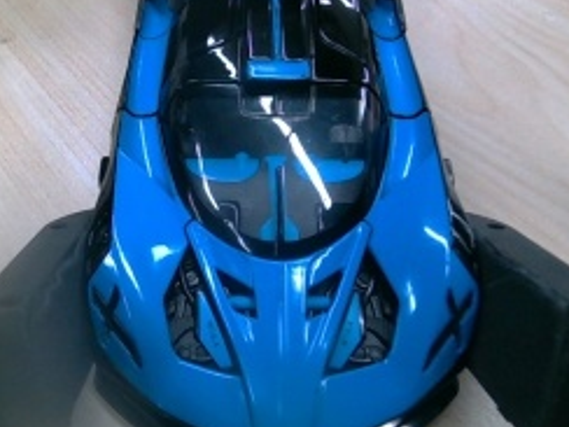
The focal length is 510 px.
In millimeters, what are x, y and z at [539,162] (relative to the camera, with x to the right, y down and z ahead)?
(62, -13, 133)

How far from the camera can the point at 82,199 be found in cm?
11.5

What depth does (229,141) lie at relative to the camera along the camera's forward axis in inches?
3.68

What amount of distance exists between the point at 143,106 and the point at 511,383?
80mm

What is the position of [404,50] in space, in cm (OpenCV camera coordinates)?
(2.6, -3.6, 11.5)

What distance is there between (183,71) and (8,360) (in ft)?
0.205

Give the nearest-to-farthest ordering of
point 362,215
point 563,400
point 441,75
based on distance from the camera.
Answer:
point 563,400
point 362,215
point 441,75

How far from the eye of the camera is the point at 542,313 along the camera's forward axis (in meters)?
0.070

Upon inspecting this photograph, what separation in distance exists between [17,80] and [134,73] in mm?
49

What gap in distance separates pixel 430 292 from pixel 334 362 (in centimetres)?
1.9

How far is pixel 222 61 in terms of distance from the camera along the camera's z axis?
9.7cm

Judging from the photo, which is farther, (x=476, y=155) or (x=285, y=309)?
(x=476, y=155)

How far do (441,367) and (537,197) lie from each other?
0.061 metres

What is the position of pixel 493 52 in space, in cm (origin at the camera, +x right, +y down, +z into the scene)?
(5.9, -4.6, 15.2)

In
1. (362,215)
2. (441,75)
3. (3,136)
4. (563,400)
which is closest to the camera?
(563,400)

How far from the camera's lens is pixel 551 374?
0.069 m

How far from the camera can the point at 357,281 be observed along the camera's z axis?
87 millimetres

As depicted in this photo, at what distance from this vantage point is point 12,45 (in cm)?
13.8

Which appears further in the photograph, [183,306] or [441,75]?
[441,75]

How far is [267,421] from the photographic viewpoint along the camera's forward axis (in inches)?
3.09

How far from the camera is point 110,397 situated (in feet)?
0.286

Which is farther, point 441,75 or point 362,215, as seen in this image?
point 441,75

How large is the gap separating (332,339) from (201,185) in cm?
3.5
